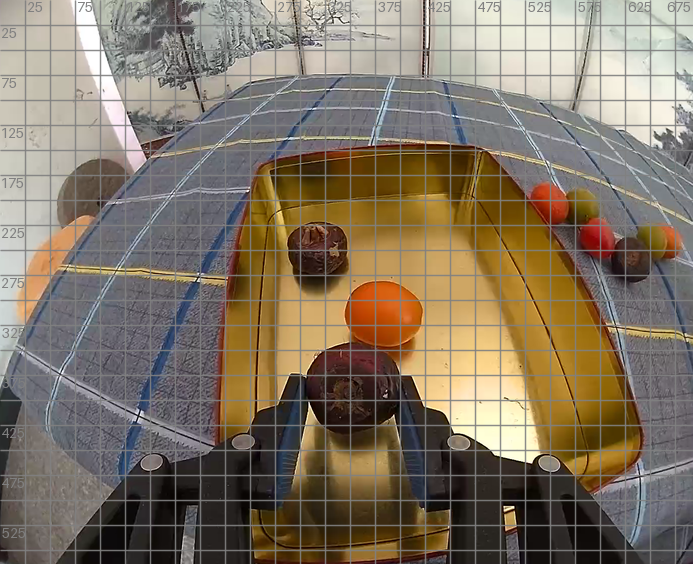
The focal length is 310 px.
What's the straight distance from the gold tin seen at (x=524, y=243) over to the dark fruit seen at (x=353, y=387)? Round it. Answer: approximately 15 centimetres
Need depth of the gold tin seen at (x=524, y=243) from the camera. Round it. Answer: approximately 18 centimetres
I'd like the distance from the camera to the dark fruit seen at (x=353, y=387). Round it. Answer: approximately 11 centimetres
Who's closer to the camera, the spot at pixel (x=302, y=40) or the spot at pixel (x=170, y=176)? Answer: the spot at pixel (x=170, y=176)
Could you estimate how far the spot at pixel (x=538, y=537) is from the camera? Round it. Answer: approximately 4 centimetres
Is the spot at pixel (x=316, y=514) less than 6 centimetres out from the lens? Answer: no
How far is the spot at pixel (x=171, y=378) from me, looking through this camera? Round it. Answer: approximately 16 centimetres
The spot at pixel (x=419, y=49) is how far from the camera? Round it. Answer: approximately 72 centimetres
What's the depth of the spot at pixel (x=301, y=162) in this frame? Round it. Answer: approximately 21 centimetres
